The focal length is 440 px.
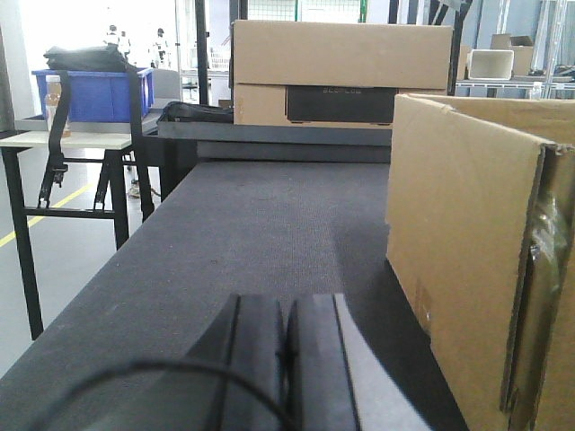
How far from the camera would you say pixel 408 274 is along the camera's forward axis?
447 millimetres

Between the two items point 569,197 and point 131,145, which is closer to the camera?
point 569,197

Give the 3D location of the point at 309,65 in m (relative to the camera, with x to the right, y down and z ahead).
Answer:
(0.078, -0.310, 1.059)

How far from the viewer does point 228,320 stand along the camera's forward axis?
0.302 ft

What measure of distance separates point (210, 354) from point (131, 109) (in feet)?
5.336

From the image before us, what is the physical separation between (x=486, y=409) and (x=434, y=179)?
16.6 centimetres

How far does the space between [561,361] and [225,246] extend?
0.426 metres

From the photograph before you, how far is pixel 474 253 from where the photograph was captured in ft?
0.899

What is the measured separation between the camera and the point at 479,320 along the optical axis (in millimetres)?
270

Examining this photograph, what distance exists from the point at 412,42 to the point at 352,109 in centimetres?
20.8

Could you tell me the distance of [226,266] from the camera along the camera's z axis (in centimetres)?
53.2

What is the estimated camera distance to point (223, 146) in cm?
109.4

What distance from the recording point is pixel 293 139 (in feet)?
3.554

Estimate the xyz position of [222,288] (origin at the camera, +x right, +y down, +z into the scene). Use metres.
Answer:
(-0.059, 0.101, 0.477)

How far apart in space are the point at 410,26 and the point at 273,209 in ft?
1.907

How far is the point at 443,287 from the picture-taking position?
0.337 m

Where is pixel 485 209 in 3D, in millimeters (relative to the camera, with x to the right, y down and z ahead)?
(120, 9, 257)

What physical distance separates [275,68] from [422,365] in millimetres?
828

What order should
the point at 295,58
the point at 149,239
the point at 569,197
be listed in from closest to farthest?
the point at 569,197, the point at 149,239, the point at 295,58

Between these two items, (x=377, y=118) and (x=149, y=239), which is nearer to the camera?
(x=149, y=239)

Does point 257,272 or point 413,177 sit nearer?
point 413,177

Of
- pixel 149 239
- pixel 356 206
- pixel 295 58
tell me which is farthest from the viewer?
pixel 295 58

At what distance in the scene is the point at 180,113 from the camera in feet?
5.349
